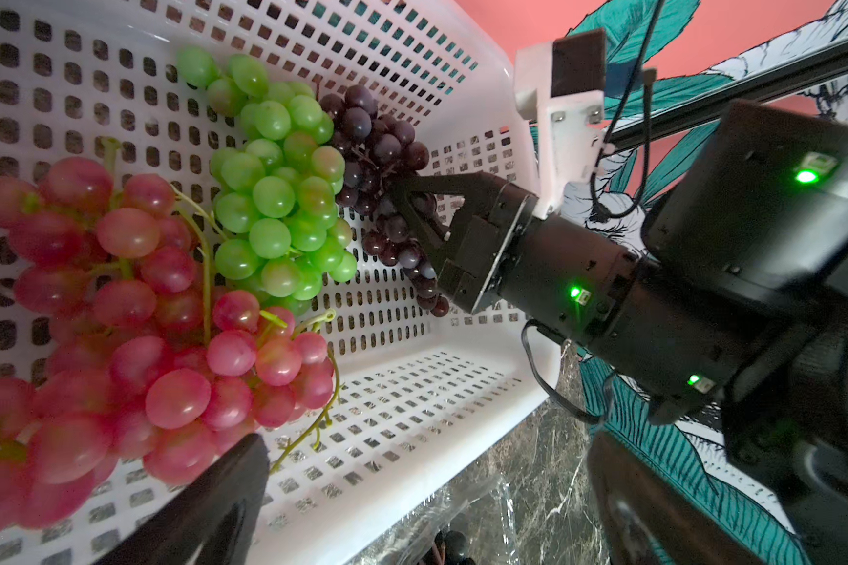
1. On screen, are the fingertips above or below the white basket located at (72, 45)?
below
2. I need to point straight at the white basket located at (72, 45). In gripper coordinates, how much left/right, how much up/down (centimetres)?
17.0 centimetres to the left; 10.5 centimetres up
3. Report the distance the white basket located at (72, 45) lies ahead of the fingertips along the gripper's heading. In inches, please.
around 4.9 inches
